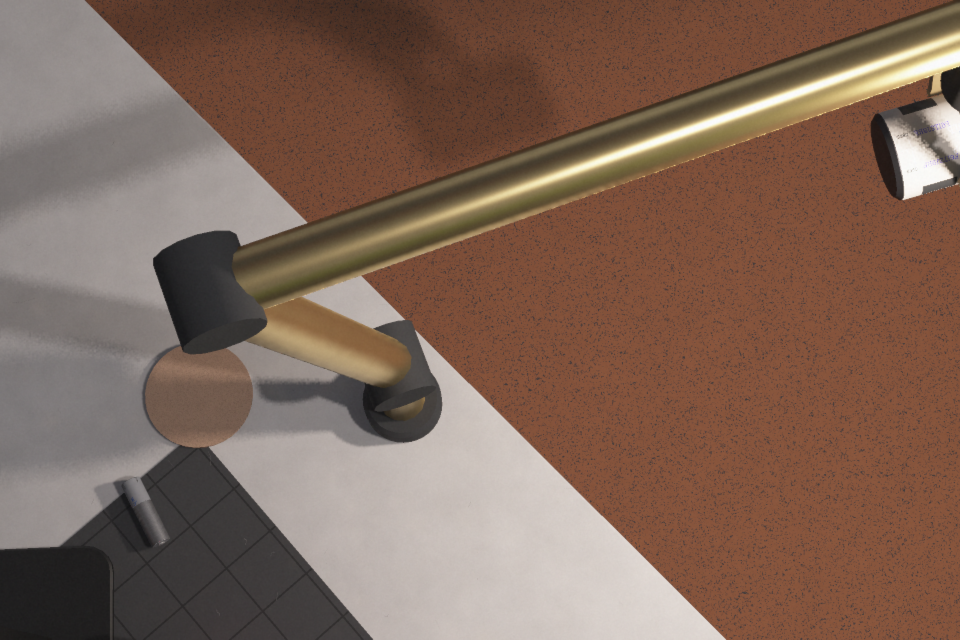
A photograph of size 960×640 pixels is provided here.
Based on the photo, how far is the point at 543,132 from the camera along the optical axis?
2.67 meters

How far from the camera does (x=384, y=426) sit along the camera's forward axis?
5.403 ft

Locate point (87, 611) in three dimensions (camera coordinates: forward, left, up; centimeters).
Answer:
(163.4, 35.6, -26.5)

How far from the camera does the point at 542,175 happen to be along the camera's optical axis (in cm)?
112.9

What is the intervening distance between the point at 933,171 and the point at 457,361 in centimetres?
123.3

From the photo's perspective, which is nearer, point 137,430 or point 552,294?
point 137,430

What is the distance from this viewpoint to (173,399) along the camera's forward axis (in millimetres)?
1684

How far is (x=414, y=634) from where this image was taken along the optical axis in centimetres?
163.8

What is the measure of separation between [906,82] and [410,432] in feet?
2.09

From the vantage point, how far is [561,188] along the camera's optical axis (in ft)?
3.72

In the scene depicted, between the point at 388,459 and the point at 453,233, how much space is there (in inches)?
22.90

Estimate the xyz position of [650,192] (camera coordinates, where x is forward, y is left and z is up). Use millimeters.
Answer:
(2651, -251, 188)

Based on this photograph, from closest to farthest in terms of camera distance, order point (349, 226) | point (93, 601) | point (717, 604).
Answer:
point (349, 226) < point (93, 601) < point (717, 604)

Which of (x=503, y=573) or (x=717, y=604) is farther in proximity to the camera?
(x=717, y=604)

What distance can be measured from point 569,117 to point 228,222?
3.420 feet

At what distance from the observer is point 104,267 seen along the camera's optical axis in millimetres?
1720

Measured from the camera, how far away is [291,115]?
8.803ft

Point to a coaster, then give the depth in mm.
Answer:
(199, 397), 1684 mm
